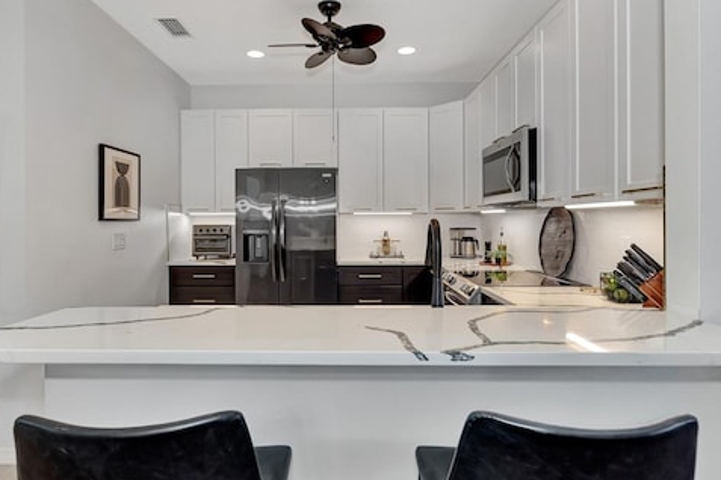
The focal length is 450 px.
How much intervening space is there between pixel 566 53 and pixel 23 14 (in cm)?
283

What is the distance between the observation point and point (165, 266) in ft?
13.5

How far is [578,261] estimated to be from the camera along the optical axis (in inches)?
121

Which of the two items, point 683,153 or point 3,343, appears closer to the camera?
point 3,343

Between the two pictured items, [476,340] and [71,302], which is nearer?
[476,340]

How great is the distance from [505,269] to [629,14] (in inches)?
90.7

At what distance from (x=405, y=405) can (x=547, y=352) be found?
441mm

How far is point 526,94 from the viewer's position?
2842 mm

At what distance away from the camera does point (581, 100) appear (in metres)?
2.18

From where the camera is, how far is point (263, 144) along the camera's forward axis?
4429 millimetres

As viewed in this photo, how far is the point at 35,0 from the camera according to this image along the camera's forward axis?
2.27 metres

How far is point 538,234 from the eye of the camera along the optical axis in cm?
363

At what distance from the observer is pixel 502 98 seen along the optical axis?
130 inches

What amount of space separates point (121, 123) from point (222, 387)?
8.88ft

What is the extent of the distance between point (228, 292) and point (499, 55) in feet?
10.7

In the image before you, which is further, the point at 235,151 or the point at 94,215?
the point at 235,151

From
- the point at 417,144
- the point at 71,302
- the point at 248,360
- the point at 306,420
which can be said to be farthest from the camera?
the point at 417,144

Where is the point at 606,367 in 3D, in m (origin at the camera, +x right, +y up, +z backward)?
(0.68, -0.35, -1.28)

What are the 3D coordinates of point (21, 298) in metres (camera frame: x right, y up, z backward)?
(-1.76, -0.30, -2.26)

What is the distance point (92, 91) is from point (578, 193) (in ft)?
9.80

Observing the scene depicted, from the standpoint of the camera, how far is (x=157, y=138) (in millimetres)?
3886

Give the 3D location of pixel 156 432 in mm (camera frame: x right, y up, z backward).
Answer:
(-352, -330, -766)

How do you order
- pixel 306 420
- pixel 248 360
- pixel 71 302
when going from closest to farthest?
pixel 248 360 < pixel 306 420 < pixel 71 302
